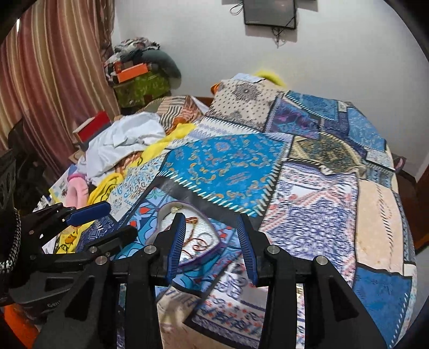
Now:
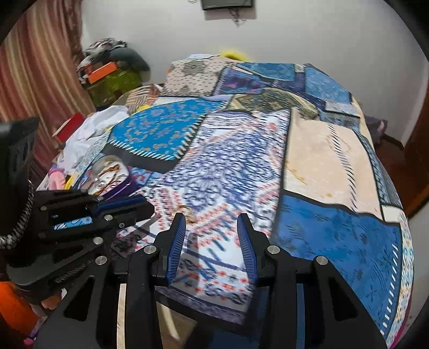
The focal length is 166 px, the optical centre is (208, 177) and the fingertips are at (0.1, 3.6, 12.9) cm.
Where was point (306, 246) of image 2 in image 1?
[365, 302]
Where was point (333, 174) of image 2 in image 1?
[381, 243]
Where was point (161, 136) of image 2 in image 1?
[236, 183]
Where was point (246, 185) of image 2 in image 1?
[337, 260]
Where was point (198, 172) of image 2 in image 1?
[303, 248]
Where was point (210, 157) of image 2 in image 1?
[311, 232]
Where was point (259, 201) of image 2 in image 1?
[344, 274]
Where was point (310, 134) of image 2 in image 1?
[368, 201]
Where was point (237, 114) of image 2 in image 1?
[309, 169]
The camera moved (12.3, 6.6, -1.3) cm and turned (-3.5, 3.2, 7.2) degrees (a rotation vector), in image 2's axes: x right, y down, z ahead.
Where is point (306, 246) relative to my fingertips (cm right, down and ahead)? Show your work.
Same point in image 1: (365, 302)
Lens distortion: too large to triangulate
Depth by eye ≈ 11.7 cm
Right of the camera ≈ 8.5 cm
Down from the camera ≈ 5.9 cm
From the fingertips = (right, down, depth) - fingertips = (8.5, 5.9, 11.7) - (0.1, 3.6, 12.9) = (8.4, 2.3, -1.2) cm
Between the fingers? no
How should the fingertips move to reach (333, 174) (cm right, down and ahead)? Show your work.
Same point in image 1: (381, 243)
Lens distortion: too large to triangulate
Depth by eye ≈ 17.3 cm
Right of the camera ≈ 16.4 cm
Down from the camera ≈ -0.4 cm
From the fingertips = (right, down, depth) - fingertips = (16.4, -0.4, 17.3) - (0.1, 3.6, 12.9) = (16.3, -4.0, 4.4) cm
Between the fingers? no
